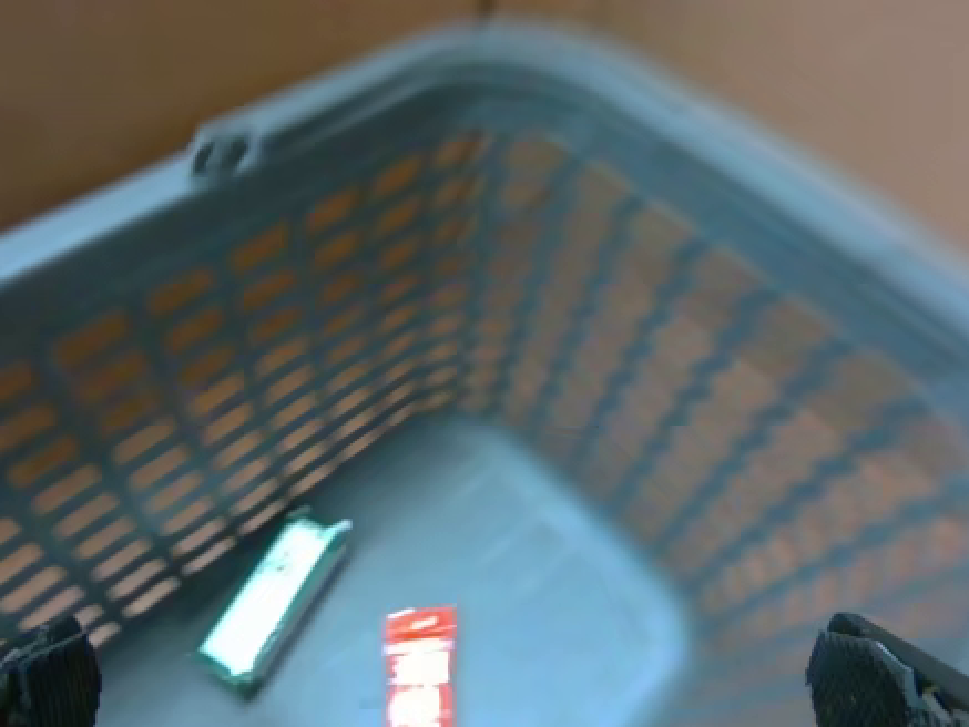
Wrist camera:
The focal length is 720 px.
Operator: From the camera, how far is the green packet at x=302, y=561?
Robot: The camera is 0.410 m from the green packet at x=302, y=561.
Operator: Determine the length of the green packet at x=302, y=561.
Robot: Maybe 0.096 m.
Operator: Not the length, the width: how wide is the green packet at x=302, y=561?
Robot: I'd put it at 0.039 m.
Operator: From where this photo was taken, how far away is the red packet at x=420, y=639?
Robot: Maybe 0.412 m.
